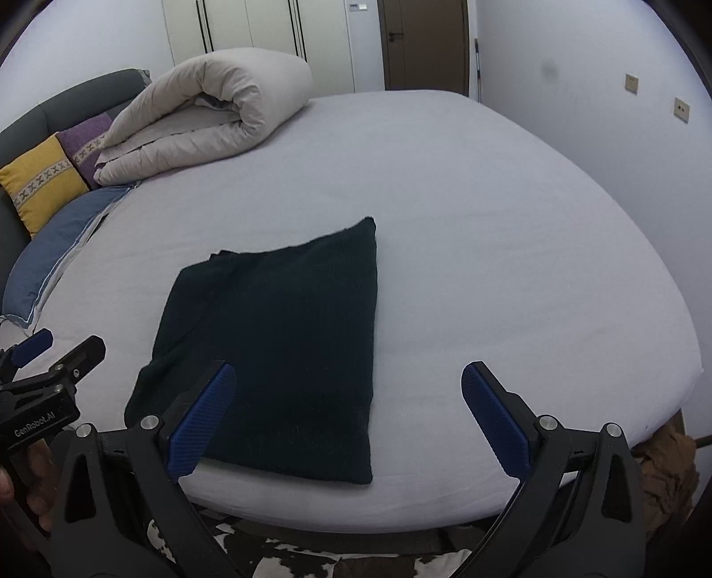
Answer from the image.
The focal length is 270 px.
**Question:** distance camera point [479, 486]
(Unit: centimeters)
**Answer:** 15.9

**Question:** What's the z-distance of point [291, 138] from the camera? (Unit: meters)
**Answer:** 0.711

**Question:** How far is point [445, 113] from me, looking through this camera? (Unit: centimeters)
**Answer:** 78.5

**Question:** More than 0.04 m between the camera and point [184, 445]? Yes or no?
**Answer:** Yes

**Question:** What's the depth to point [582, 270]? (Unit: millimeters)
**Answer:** 278

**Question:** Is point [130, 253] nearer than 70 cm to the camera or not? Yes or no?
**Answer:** Yes

